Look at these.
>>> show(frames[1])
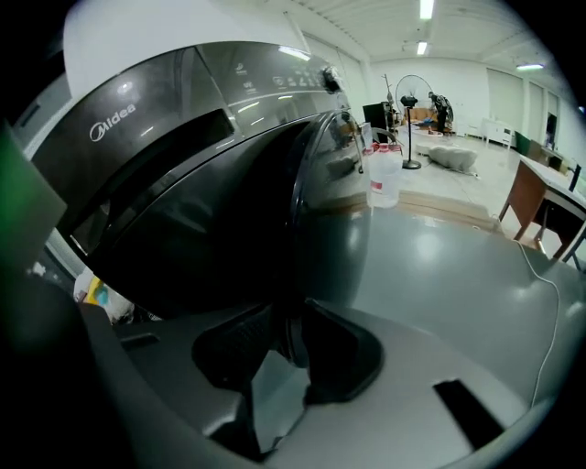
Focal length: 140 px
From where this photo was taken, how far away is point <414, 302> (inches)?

18.3 inches.

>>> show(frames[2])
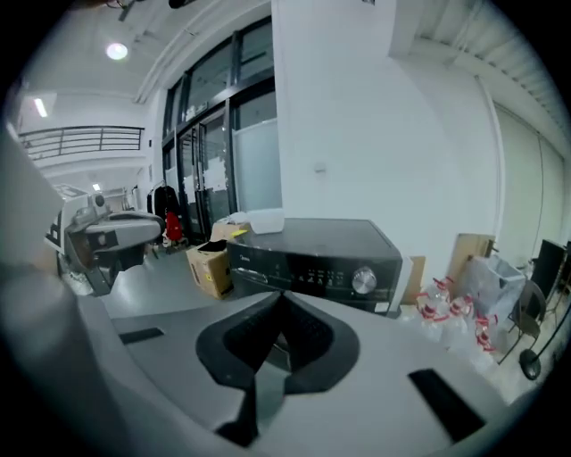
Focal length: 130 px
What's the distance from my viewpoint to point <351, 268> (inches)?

12.3 inches.

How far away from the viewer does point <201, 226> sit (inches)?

101.0 inches.

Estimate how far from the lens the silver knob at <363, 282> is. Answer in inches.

11.6 inches.

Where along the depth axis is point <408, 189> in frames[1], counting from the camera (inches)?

58.2 inches.

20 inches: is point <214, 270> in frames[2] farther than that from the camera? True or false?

True.

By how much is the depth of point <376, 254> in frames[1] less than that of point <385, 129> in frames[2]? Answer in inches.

4.4 inches.

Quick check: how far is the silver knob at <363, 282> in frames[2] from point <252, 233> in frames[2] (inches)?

18.1 inches.

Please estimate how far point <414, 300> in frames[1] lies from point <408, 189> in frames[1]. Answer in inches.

64.7 inches.

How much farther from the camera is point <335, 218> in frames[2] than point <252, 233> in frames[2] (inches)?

24.2 inches.

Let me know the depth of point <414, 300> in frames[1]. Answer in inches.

18.5 inches.

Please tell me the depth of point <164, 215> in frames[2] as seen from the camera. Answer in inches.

97.6 inches.

